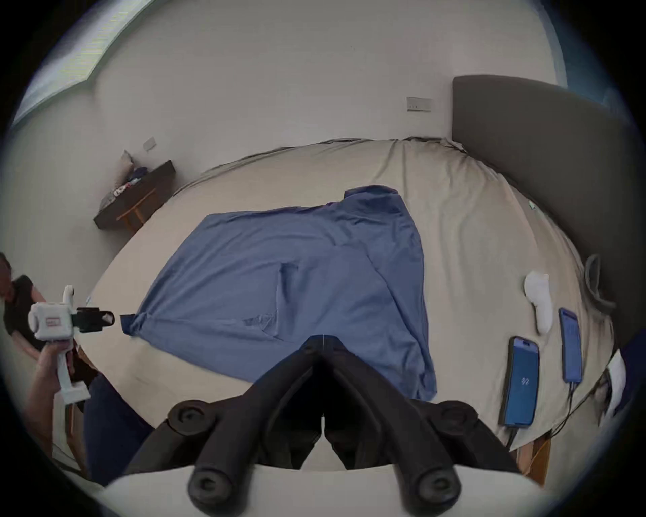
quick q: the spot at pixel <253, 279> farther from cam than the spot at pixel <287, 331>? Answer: yes
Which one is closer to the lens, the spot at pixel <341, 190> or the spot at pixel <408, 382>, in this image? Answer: spot at pixel <408, 382>
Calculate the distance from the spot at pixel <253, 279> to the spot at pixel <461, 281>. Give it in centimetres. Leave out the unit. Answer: 39.9
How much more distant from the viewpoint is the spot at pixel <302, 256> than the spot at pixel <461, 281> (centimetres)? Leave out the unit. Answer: 9.8
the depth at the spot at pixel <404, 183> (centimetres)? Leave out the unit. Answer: 56.1
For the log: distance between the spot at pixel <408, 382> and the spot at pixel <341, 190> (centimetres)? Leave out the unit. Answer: 53.9
